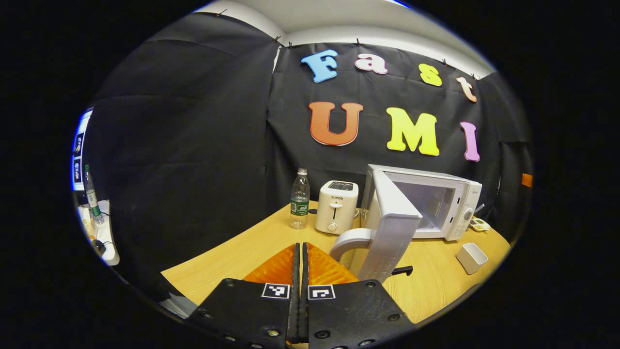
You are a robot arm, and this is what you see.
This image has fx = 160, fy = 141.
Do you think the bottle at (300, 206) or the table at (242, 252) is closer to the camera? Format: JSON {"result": "table"}
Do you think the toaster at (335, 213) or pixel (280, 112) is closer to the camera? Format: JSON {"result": "toaster at (335, 213)"}
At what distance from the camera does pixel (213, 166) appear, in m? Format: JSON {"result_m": 0.619}
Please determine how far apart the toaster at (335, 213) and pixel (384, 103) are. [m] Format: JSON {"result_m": 0.749}
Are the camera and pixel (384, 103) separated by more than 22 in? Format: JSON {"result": true}
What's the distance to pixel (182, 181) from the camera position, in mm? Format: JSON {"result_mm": 502}
